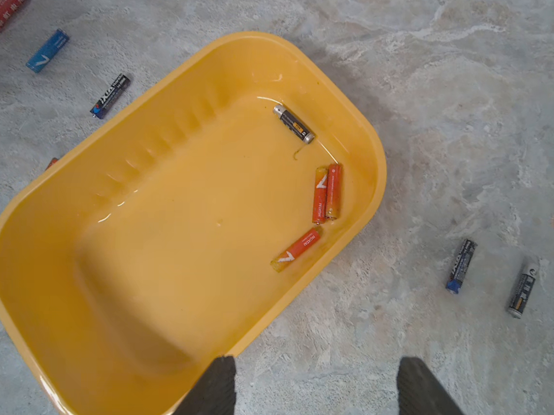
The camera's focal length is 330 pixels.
jaws-to-black-blue battery located at x=121, y=83 translation - 18cm left, 3cm up and 24cm forward.
remaining stroke from the fingertips to the slim orange battery located at x=334, y=182 - 19cm.
